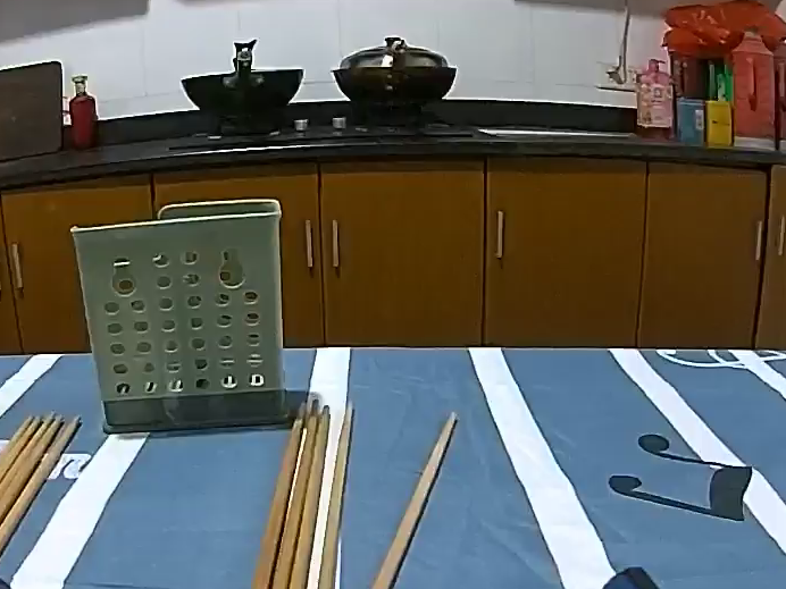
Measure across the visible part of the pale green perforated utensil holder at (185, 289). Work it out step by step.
Real size ≈ 12.5 cm
Edges: (88, 321), (281, 310)
Size in the image = √((281 − 88)² + (321 − 310)²) = 193 px
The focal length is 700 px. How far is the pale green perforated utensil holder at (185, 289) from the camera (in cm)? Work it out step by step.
Distance from the camera = focal length × real size ÷ size in the image = 700 × 12.5 ÷ 193 = 45.3 cm
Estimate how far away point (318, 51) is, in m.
1.893
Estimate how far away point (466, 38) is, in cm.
187.1
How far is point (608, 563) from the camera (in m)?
0.306
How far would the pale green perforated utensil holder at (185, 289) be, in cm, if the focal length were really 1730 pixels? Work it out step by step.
Distance from the camera = focal length × real size ÷ size in the image = 1730 × 12.5 ÷ 193 = 112.0 cm
